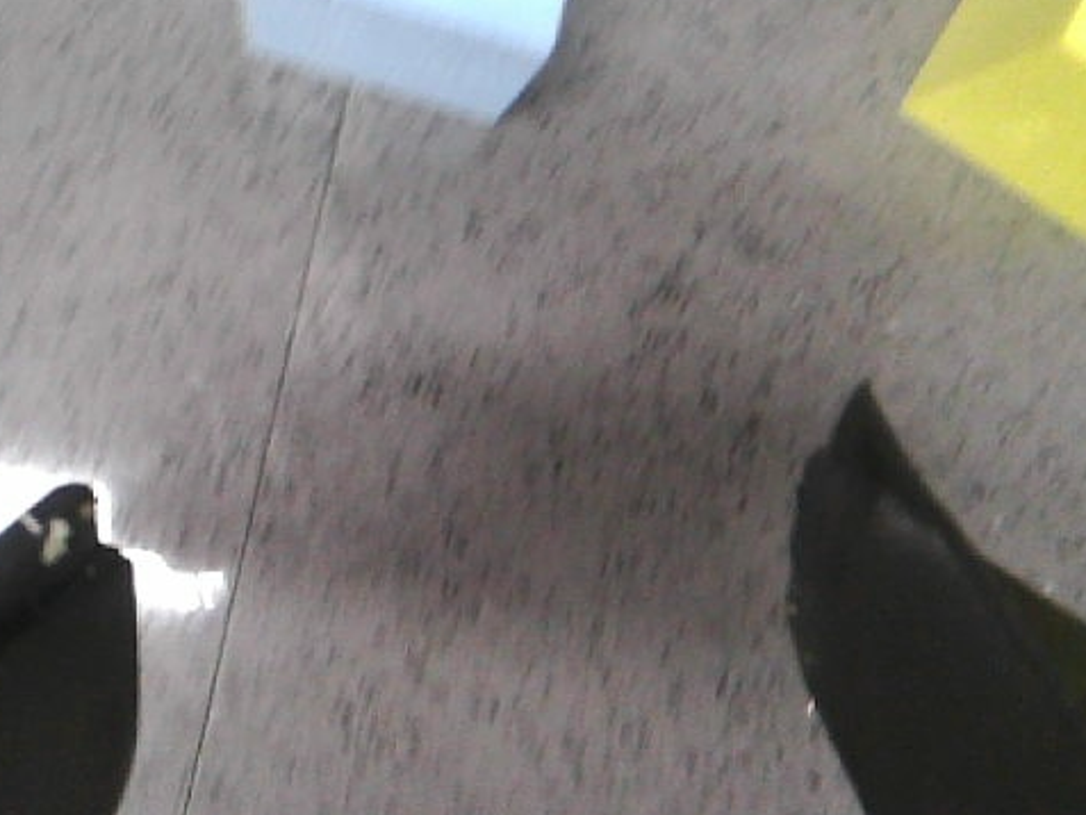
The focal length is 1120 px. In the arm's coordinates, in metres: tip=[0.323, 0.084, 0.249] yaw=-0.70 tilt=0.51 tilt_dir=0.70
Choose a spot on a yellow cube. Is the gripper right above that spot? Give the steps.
Yellow cube: at (1043, 80)
Where the gripper would land: (400, 482)
Gap right in the picture ≈ 0.130 m
Gap up in the picture ≈ 0.080 m
Picture right, in the arm's axes = (cos(yaw), sin(yaw)) = (cos(-0.70), sin(-0.70)) = (0.765, -0.644)
Picture up, in the arm's axes = (-sin(yaw), cos(yaw)) = (0.644, 0.765)
Move = gap right × picture right + gap up × picture up = 0.130 × (0.765, -0.644) + 0.080 × (0.644, 0.765) = (0.151, -0.023) m
Target = tip + move = (0.323, 0.084) + (0.151, -0.023) = (0.474, 0.061) m
Length of the move = √(0.151² + (-0.023)²) = 0.153 m
Lined up (within 0.02 m)? 0.153 ≥ 0.02, so no
